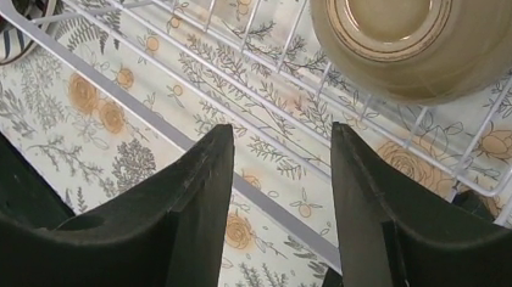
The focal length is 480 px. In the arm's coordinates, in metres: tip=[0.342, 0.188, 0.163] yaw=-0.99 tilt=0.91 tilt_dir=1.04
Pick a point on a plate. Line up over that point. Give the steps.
Plate: pixel (12, 44)
Going straight down, the gripper lands at: (373, 101)
Gap right in the picture ~ -0.379 m
Gap up in the picture ~ 0.022 m
Picture right, in the arm's axes = (cos(yaw), sin(yaw)) = (cos(-0.99), sin(-0.99)) = (0.549, -0.836)
Picture up, in the arm's axes = (-sin(yaw), cos(yaw)) = (0.836, 0.549)
Move = gap right * picture right + gap up * picture up = -0.379 * (0.549, -0.836) + 0.022 * (0.836, 0.549) = (-0.190, 0.329) m
New position = tip + move = (0.342, 0.188) + (-0.190, 0.329) = (0.152, 0.517) m
Distance to move = sqrt((-0.190)**2 + 0.329**2) = 0.380 m
Lined up before moving (within 0.02 m)? 0.380 >= 0.02, so no
